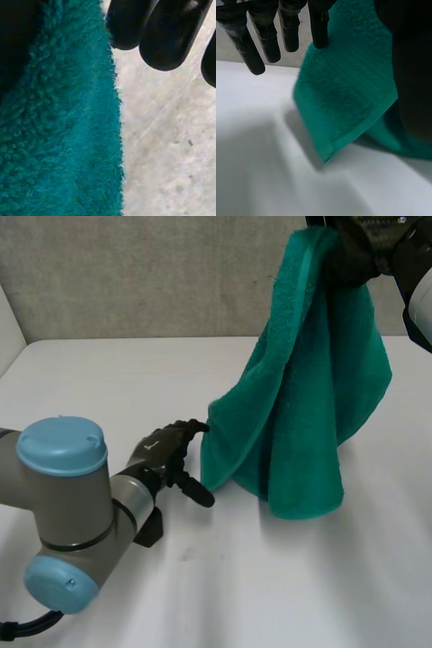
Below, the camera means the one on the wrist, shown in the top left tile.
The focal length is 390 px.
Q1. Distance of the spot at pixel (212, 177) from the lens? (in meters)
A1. 0.642

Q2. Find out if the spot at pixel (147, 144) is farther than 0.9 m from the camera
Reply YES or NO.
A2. NO

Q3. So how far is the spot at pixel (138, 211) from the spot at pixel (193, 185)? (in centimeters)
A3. 10.4

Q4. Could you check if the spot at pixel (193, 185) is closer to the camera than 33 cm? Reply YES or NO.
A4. NO

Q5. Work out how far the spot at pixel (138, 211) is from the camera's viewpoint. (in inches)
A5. 26.3

